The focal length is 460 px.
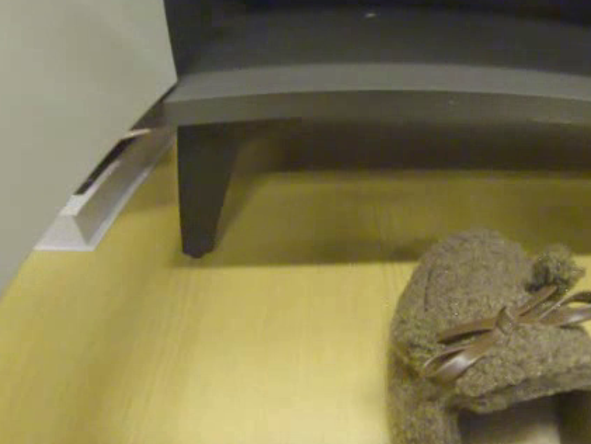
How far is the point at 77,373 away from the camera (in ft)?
0.81

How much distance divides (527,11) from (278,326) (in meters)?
0.39

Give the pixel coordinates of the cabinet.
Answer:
(497,86)

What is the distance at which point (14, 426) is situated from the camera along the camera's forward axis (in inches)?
8.48

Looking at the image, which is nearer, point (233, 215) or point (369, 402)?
point (369, 402)

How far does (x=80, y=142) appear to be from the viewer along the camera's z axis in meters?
0.16

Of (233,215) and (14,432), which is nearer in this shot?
(14,432)

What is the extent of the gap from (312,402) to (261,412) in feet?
0.09

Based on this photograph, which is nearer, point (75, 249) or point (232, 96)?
point (232, 96)

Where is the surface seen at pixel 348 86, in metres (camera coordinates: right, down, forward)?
(0.024, -0.075, 0.207)

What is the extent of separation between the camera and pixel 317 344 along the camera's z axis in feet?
0.80

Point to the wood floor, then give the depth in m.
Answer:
(190, 353), 0.251 m

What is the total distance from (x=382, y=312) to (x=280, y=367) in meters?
0.07

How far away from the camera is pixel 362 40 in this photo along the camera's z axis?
0.27 m

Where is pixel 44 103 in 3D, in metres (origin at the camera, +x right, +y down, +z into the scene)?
(-0.090, -0.048, 0.136)

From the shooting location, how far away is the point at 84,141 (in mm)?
163

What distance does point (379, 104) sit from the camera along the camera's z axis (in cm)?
20.4

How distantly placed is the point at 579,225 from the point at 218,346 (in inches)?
10.86

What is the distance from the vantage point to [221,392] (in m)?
0.23
